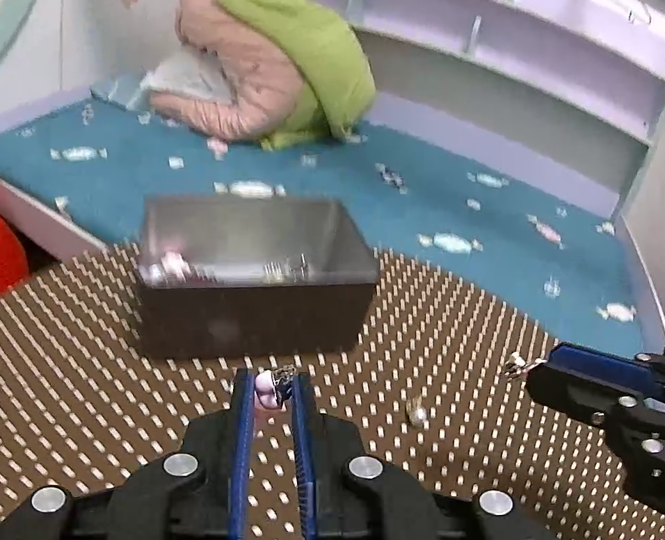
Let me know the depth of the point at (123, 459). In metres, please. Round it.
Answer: 0.19 m.
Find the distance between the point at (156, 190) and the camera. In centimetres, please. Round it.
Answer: Roughly 94 cm from the viewpoint.
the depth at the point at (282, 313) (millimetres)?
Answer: Roughly 252 mm from the viewpoint.
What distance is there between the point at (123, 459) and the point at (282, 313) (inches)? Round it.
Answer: That's roughly 5 in.
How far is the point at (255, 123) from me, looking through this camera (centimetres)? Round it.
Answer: About 118 cm.
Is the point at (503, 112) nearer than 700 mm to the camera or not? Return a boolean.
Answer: False
